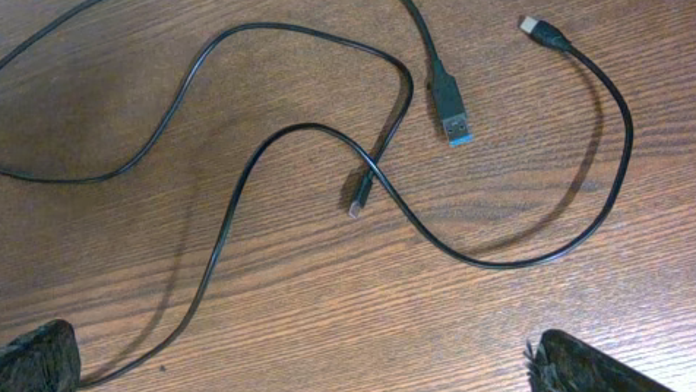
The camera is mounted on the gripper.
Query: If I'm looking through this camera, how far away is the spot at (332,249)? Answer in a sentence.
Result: Judging by eye, the spot at (332,249) is 26.2 centimeters from the camera.
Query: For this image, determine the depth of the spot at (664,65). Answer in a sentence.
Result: The range from the camera to the spot at (664,65) is 26.2 centimeters.
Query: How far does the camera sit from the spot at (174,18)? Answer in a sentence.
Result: The camera's distance to the spot at (174,18) comes out to 29.7 centimeters.
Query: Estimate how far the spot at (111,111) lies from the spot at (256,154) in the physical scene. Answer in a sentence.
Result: A string stretched from the spot at (256,154) to the spot at (111,111) would measure 10.3 centimeters.
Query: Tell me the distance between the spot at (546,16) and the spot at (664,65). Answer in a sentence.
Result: The distance from the spot at (546,16) to the spot at (664,65) is 6.5 centimeters.
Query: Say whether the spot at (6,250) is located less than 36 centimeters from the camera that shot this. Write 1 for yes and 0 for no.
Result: 1
